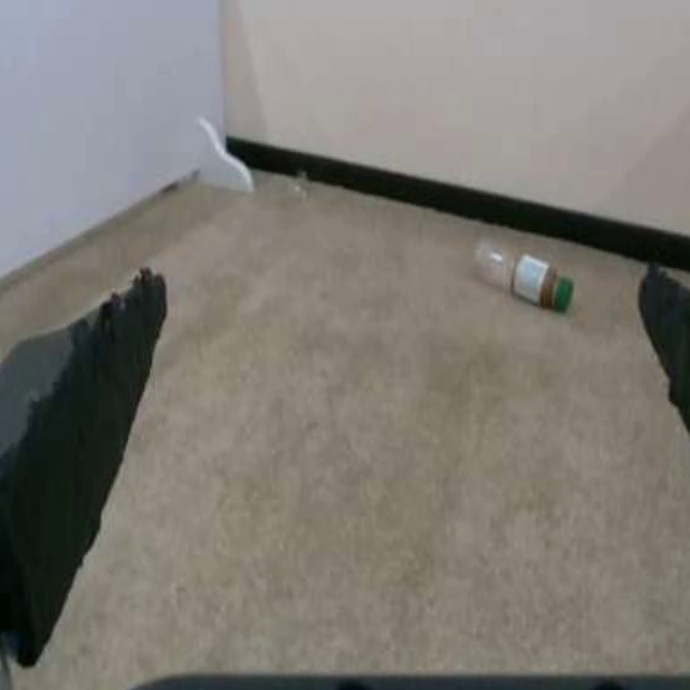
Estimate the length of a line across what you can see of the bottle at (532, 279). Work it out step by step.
Actual span ≈ 17.9 cm
Edge pixels: (475, 255), (571, 296)
Span in the image = √((571 - 475)² + (296 - 255)²) = 104 px
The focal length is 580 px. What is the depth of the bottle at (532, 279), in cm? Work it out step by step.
Depth = focal length · actual span / span in the image = 580 · 17.9 / 104 = 99.8 cm
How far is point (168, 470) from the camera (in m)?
0.642
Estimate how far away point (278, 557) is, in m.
0.562
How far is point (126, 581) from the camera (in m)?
0.536
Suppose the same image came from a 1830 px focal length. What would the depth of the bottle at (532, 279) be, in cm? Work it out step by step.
Depth = focal length · actual span / span in the image = 1830 · 17.9 / 104 = 315.0 cm
